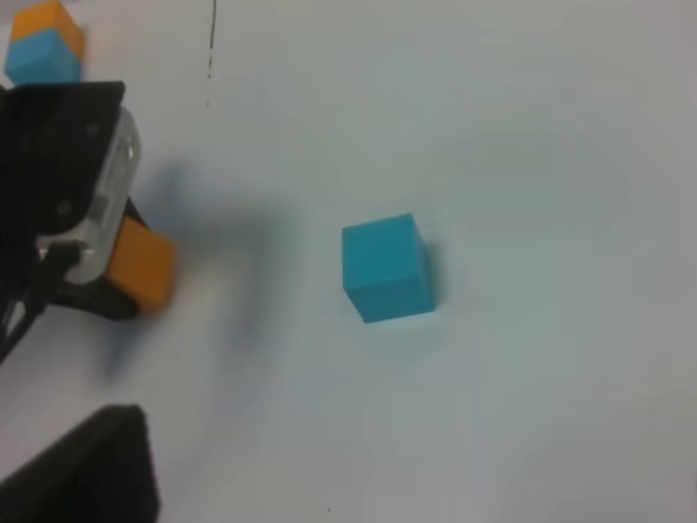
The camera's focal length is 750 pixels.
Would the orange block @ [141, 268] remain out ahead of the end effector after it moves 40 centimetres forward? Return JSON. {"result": false}
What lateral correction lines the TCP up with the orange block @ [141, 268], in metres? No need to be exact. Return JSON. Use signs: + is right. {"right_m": -0.13}
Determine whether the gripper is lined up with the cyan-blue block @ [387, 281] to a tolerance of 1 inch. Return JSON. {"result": false}
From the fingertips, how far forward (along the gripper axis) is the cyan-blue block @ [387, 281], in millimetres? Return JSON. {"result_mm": 227}
